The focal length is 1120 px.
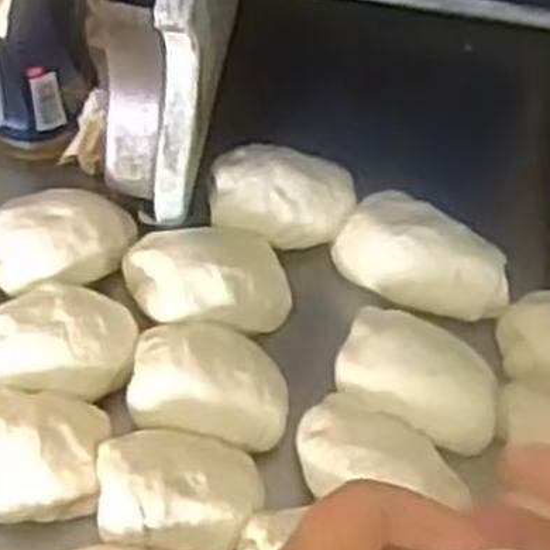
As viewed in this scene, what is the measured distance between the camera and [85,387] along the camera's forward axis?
0.526 m

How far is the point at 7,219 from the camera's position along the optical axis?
55.9cm

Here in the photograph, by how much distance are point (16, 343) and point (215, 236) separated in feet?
0.382

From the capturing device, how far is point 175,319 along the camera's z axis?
547 millimetres

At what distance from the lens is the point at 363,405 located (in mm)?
530

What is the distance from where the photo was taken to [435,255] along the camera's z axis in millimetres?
569

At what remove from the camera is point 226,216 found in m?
0.585

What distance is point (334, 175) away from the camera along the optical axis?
1.955 feet

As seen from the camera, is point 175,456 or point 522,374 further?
point 522,374

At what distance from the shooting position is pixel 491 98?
2.368ft

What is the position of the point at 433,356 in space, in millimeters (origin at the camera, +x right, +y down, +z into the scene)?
(74, 38, 534)

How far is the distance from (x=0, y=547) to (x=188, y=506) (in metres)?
0.097

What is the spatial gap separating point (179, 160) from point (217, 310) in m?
0.077

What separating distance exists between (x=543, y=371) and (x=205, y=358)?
16.8cm

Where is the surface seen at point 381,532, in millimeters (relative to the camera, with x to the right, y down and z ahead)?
(29, 72, 315)

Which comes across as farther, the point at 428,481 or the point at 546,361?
the point at 546,361

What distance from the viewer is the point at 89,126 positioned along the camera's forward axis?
591 millimetres

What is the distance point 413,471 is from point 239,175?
181 millimetres

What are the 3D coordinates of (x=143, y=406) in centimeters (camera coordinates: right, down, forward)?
(-6.1, 6.1, 52.0)

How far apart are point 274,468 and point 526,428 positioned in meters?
0.120

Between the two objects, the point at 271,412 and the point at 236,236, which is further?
the point at 236,236
